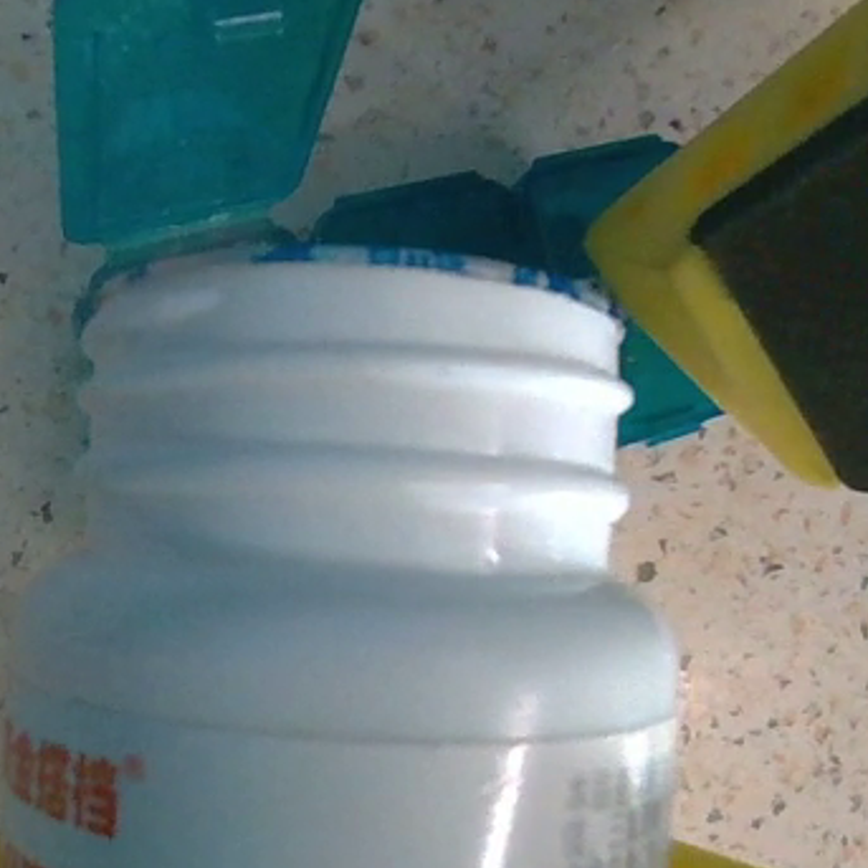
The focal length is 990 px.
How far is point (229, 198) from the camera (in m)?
0.114
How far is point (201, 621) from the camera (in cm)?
4.8
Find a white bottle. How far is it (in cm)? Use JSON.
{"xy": [335, 816], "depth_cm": 4.7}
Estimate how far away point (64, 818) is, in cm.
5.1
